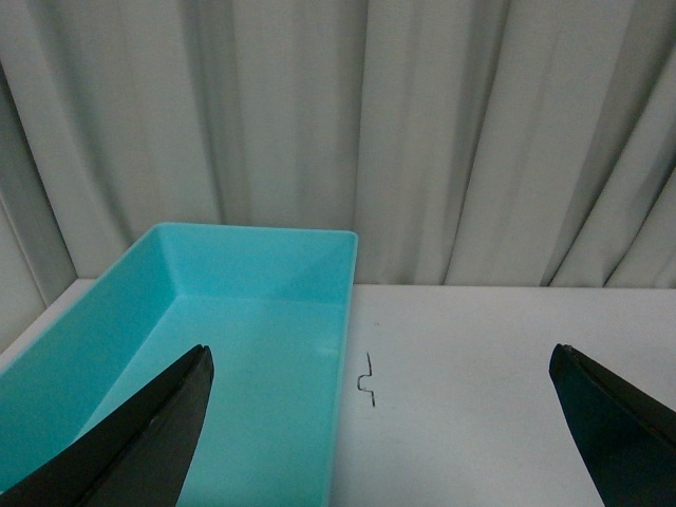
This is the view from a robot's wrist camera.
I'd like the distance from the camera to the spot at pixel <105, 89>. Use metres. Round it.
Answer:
Depth: 0.45 m.
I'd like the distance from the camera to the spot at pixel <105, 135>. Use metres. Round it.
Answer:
Depth: 0.48 m.
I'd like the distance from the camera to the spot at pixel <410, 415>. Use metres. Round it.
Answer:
Depth: 0.40 m.
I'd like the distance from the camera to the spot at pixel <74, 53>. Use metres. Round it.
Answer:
Depth: 0.43 m.
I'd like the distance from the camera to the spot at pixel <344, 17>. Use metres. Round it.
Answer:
Depth: 0.40 m.
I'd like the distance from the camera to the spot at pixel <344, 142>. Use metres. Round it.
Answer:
Depth: 0.47 m.
